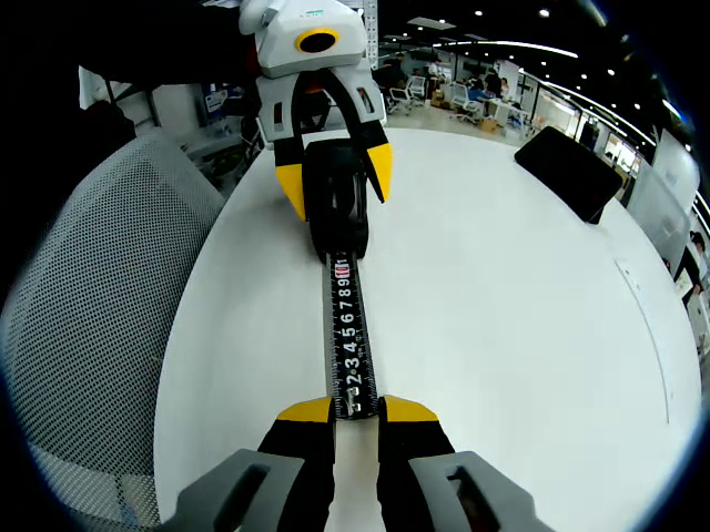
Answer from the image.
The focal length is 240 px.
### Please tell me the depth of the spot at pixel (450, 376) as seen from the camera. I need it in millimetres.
about 133mm

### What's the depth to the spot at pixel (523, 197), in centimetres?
about 26.3cm

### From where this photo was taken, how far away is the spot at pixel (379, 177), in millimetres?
about 177mm

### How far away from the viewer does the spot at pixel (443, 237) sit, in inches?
about 8.1in

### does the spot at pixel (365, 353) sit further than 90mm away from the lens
yes

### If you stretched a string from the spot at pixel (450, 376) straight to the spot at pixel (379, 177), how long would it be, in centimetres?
about 15.6cm

